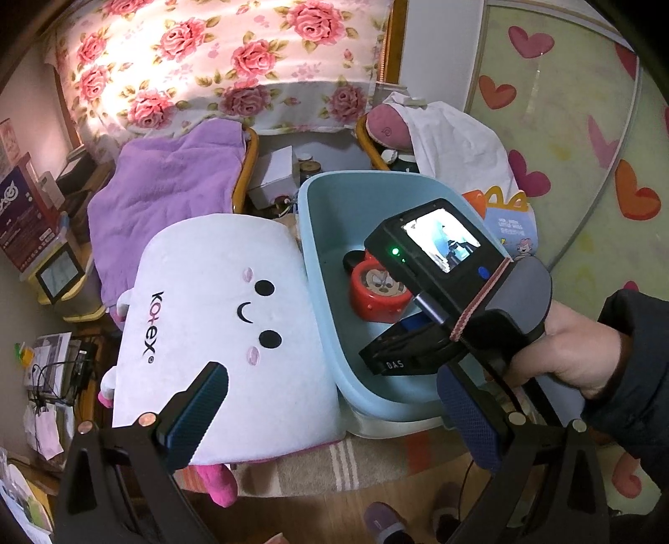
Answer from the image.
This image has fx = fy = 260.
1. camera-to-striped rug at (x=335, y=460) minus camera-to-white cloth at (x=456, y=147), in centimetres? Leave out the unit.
-42.4
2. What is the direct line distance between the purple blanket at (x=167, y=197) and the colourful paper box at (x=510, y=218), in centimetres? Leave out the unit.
88.5
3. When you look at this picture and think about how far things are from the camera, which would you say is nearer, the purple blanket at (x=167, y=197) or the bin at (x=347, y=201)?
bin
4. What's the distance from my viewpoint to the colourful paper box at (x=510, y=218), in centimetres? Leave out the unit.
34.9
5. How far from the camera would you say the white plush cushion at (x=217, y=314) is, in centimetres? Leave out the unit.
29.6
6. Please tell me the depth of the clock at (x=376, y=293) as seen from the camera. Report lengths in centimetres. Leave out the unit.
36.6
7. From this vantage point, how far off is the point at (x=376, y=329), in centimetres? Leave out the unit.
36.9
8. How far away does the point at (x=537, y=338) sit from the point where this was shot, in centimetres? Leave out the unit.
10.7
